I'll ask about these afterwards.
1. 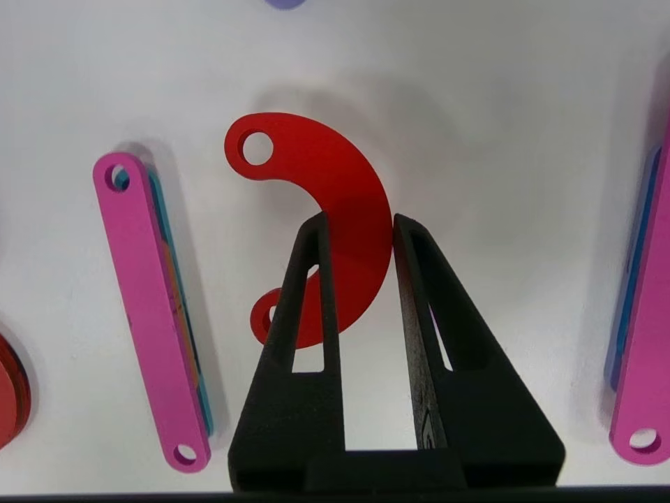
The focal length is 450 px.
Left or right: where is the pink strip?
left
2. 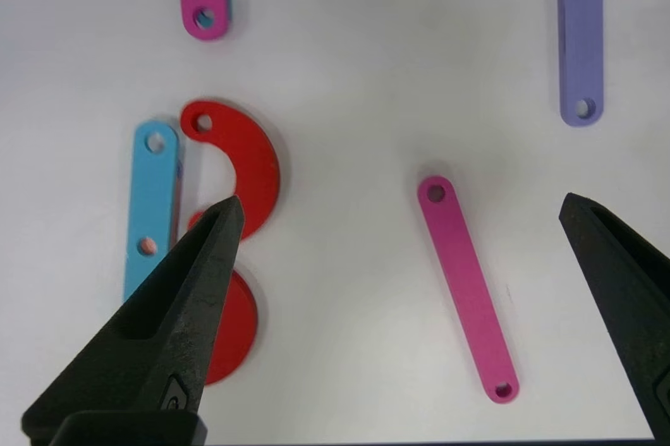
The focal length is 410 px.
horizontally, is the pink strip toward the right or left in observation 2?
right
